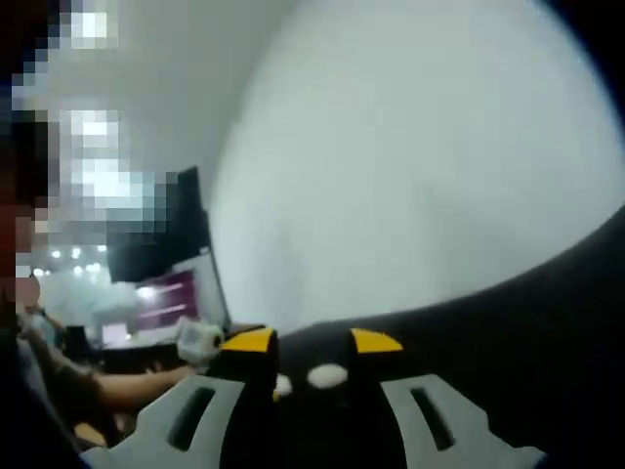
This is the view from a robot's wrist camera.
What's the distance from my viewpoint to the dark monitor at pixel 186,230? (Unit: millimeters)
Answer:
approximately 668 mm
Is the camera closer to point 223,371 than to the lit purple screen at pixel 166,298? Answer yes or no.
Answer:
yes
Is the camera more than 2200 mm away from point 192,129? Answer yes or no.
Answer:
no
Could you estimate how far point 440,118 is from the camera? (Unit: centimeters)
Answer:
approximately 38.3 cm
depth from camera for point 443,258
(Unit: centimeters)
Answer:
approximately 44.0 cm
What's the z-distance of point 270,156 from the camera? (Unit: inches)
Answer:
approximately 40.1 in
